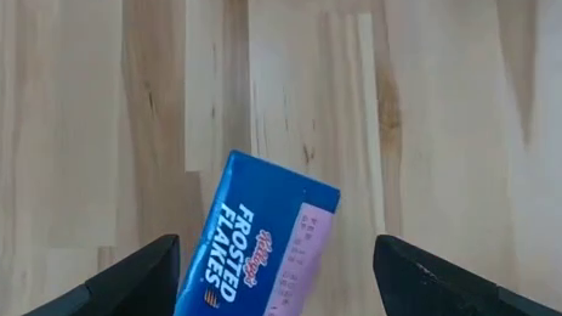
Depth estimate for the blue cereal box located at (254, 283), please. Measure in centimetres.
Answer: The blue cereal box located at (254, 283) sits about 13.0 cm away.
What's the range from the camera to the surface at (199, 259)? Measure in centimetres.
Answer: Maybe 12.9 cm.
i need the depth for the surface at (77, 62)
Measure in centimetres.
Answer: 26.0 cm from the camera.
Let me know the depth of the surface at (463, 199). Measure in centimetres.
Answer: It's 27.8 cm away.
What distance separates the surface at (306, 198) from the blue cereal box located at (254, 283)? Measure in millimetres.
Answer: Close to 34 mm.
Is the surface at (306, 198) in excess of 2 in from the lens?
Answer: Yes
